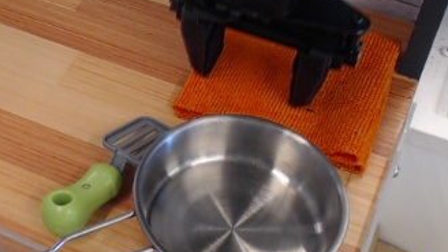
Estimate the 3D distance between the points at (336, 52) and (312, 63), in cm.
1.3
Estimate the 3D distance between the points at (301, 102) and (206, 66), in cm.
5.5
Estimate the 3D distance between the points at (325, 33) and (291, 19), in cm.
2.0
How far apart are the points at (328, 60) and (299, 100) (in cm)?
4.1
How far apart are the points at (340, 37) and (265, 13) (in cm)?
4.2
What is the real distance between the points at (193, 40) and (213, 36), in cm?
1.3
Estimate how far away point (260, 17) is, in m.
0.408
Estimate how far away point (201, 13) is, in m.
0.430
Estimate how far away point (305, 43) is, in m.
0.420
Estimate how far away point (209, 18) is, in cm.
43.2
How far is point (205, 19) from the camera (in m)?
0.431
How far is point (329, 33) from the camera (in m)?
0.410
